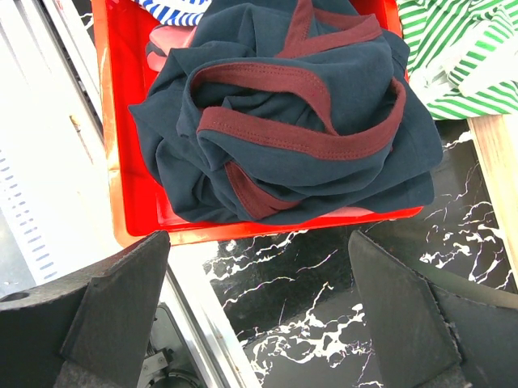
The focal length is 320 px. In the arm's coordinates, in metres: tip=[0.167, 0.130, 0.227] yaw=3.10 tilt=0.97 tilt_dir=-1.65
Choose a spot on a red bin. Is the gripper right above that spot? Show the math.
Red bin: pixel (109, 121)
Going straight down, the gripper lands at: (252, 233)
Error right in the image ≈ -0.132 m
Error up in the image ≈ 0.104 m
Image right, in the arm's axes = (cos(yaw), sin(yaw)) = (cos(3.10), sin(3.10)) = (-0.999, 0.042)
Image up, in the arm's axes = (-sin(yaw), cos(yaw)) = (-0.042, -0.999)
Move = error right × image right + error up × image up = -0.132 × (-0.999, 0.042) + 0.104 × (-0.042, -0.999) = (0.128, -0.109) m
New position = tip + move = (0.167, 0.130) + (0.128, -0.109) = (0.295, 0.021) m
Distance to move = √(0.128² + (-0.109)²) = 0.168 m
Lined up (within 0.02 m)? 0.168 ≥ 0.02, so no
